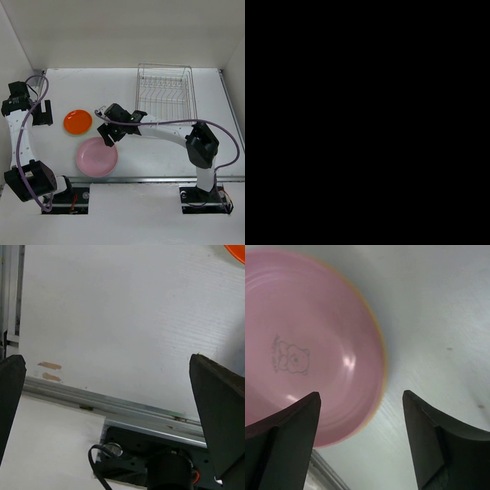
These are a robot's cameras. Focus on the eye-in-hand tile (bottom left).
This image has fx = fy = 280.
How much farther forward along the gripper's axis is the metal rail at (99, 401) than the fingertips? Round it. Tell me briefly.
Around 9 cm forward.

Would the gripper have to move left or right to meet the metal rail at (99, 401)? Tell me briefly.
Left, judging by the image.

